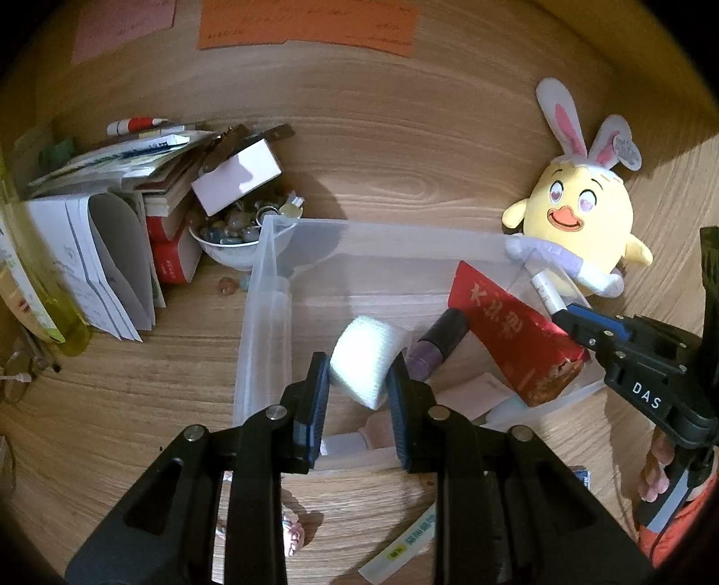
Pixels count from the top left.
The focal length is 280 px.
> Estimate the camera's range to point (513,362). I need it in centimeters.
18.0 cm
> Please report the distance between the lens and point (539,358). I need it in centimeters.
15.7 cm
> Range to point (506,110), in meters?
0.244 m
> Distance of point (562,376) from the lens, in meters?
0.138 m
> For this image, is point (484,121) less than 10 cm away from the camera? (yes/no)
no
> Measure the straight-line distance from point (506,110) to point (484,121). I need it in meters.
0.037 m
